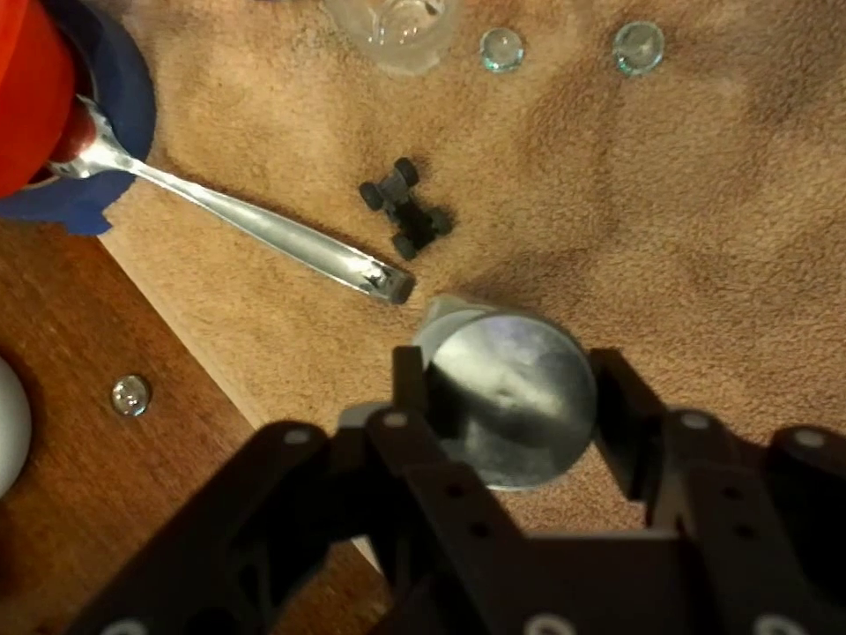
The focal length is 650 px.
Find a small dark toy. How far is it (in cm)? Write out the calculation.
Pixel: (385, 195)
Edges: (385, 177), (429, 243)
Size in pixels = sqrt((429 - 385)^2 + (243 - 177)^2) = 79 px
True size: about 3.6 cm
Distance = focal length * true size / size in pixels = 650 * 3.6 / 79 = 29.6 cm
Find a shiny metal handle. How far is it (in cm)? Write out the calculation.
Pixel: (334, 258)
Edges: (130, 163), (409, 293)
Size in pixels = sqrt((409 - 130)^2 + (293 - 163)^2) = 308 px
True size: about 14.2 cm
Distance = focal length * true size / size in pixels = 650 * 14.2 / 308 = 30.0 cm
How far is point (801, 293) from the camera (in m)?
0.265
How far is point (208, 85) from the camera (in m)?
0.309
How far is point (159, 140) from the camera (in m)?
0.314
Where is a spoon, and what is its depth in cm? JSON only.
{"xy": [87, 155], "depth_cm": 29.4}
